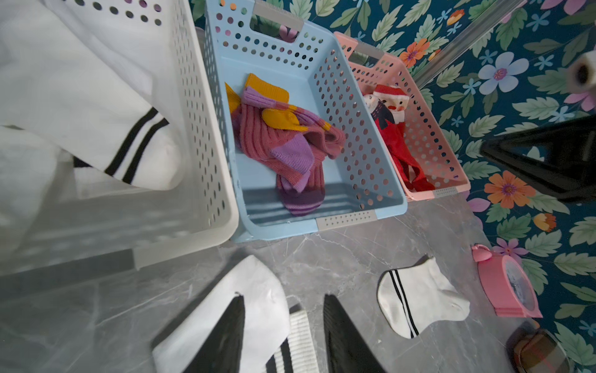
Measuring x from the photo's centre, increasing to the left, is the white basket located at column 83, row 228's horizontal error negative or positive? positive
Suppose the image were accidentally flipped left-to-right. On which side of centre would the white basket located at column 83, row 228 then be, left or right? right
